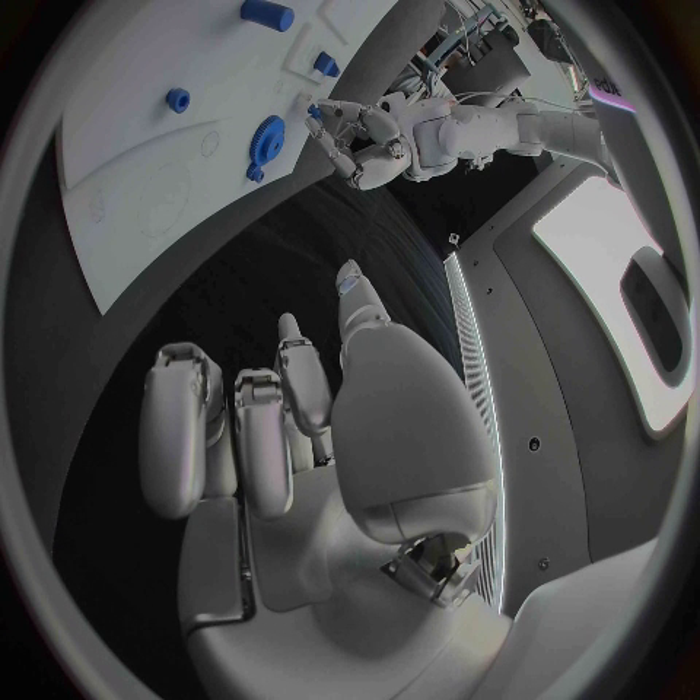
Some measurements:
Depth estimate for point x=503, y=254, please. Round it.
approx. 7 feet
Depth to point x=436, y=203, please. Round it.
approx. 8 feet
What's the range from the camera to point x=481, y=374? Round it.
approx. 6 feet
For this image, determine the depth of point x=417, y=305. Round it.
approx. 5 feet
